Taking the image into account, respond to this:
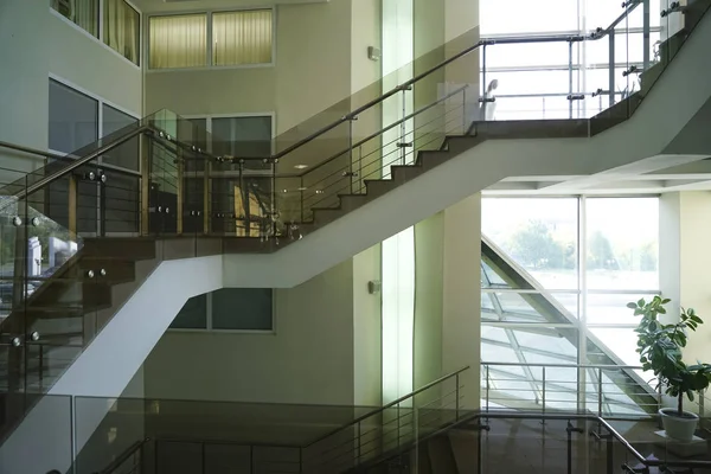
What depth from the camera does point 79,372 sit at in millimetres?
2797

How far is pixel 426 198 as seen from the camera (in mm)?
4473

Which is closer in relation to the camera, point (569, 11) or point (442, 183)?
point (442, 183)

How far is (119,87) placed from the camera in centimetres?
609

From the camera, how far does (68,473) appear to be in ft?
9.89

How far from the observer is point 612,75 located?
4117mm

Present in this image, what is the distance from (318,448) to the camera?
3787mm

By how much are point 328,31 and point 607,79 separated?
3.41 m

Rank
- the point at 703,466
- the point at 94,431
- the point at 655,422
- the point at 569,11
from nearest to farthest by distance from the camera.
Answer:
1. the point at 94,431
2. the point at 703,466
3. the point at 655,422
4. the point at 569,11

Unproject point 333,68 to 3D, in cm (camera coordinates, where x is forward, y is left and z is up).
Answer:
(620, 27, 211)

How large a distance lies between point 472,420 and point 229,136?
360 centimetres

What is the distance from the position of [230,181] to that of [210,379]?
2856mm

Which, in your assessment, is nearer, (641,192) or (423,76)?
(423,76)

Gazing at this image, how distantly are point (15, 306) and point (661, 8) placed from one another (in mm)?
4450

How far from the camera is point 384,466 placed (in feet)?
13.6

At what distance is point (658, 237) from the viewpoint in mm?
7844

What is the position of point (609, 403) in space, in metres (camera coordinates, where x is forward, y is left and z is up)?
(7.32, -3.75, -2.46)

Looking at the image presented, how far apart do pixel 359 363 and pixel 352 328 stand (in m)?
0.46

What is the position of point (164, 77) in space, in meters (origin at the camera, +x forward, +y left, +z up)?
(6.54, 2.52, 2.10)

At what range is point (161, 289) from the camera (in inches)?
144

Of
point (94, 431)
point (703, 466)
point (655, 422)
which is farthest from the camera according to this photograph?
point (655, 422)

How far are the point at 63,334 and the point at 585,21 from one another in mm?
4993
